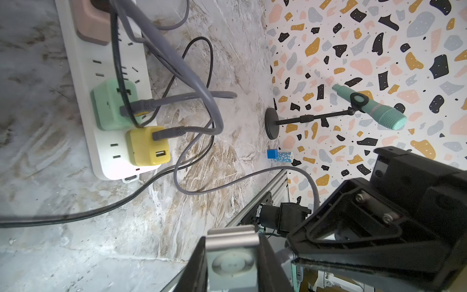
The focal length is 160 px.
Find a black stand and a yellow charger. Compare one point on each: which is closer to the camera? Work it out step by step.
Black stand: at (273, 123), depth ≈ 63.1 cm
Yellow charger: at (149, 152), depth ≈ 17.3 cm
Compare the depths: 17.3 < 63.1
Answer: yellow charger
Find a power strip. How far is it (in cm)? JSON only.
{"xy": [90, 57], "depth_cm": 17.0}
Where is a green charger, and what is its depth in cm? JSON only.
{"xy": [106, 96], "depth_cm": 14.7}
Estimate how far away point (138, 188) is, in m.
0.233
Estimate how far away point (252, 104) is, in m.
0.528
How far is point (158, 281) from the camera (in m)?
0.255
